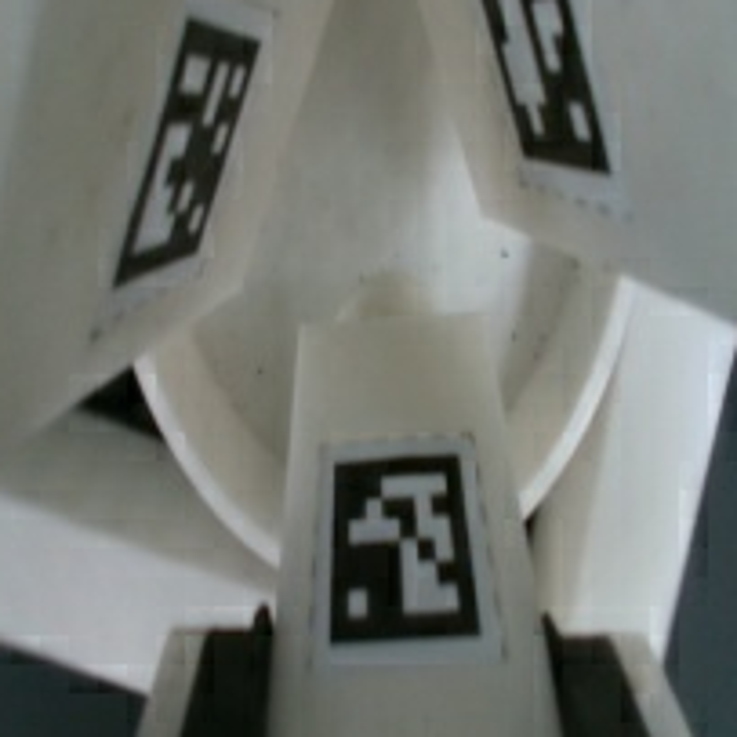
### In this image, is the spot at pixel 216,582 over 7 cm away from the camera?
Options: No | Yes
Yes

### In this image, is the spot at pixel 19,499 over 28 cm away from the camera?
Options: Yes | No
No

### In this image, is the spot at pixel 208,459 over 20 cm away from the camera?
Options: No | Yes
No

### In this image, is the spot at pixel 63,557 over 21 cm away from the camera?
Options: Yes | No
No

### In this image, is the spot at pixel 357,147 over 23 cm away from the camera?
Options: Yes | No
No

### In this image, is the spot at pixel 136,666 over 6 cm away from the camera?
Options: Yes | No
Yes

